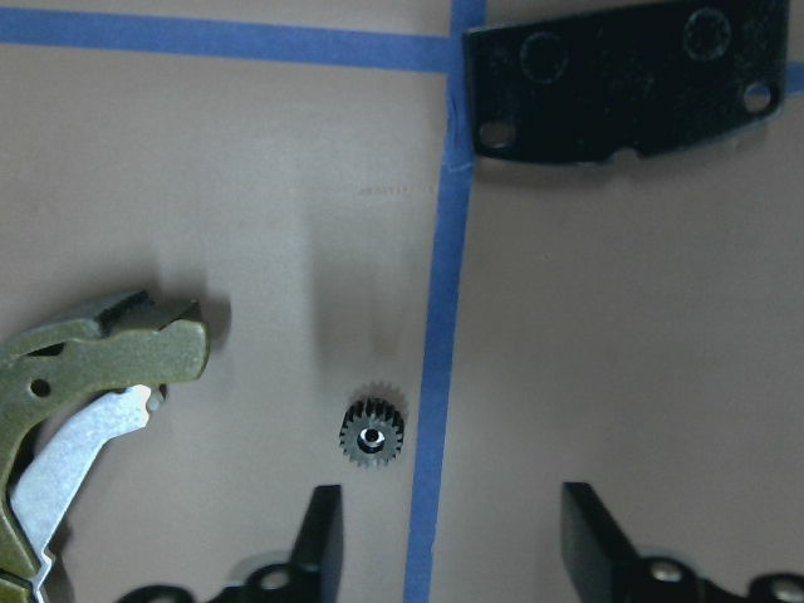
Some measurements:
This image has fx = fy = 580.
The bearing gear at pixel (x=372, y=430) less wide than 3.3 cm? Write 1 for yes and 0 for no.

1

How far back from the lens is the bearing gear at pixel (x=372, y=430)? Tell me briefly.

It's about 20.3 cm away.

